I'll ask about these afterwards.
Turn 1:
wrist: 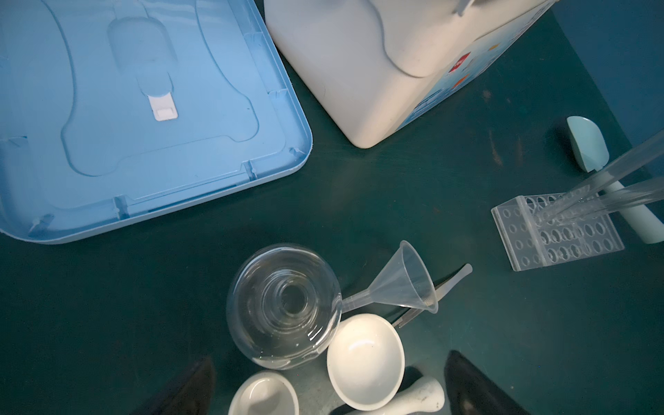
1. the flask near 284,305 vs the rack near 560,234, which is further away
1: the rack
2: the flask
1
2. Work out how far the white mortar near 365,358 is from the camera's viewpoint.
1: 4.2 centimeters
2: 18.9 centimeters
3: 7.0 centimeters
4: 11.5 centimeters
2
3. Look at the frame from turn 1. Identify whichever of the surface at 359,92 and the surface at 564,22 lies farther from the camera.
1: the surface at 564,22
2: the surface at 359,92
1
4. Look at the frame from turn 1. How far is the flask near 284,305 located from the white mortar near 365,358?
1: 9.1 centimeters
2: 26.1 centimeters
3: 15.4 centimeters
1
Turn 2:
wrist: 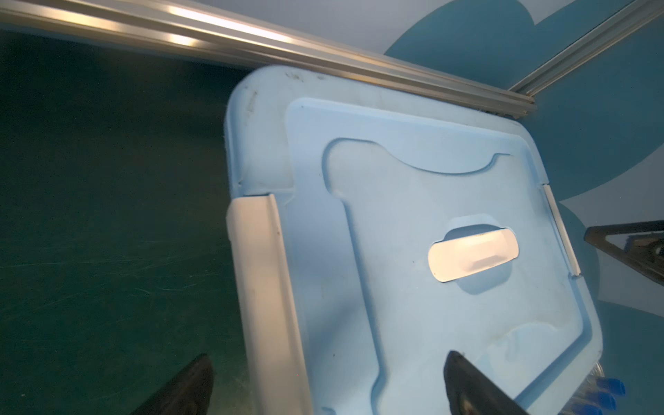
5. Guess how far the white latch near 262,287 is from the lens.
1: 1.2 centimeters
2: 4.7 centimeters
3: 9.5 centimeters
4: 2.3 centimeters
3
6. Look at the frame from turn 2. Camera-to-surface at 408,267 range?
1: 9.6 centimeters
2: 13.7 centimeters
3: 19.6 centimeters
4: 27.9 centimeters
2
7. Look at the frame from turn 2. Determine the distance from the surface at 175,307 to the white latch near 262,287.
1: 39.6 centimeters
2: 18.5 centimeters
2
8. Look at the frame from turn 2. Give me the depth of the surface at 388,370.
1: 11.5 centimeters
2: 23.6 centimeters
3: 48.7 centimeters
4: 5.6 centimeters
1
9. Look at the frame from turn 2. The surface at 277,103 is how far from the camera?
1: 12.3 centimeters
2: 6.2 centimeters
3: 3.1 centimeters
1
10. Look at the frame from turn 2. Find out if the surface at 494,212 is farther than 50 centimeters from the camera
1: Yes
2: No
2
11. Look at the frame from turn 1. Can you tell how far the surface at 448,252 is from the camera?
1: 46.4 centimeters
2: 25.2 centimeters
2
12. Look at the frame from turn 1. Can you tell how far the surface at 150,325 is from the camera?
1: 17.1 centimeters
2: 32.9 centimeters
1
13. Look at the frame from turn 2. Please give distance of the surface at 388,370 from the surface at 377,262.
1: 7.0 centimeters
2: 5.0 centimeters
2
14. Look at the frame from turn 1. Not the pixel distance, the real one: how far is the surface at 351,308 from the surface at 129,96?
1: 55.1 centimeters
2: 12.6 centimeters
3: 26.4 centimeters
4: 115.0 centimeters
3
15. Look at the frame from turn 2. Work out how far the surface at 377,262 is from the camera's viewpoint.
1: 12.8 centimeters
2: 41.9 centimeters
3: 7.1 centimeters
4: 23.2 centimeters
1
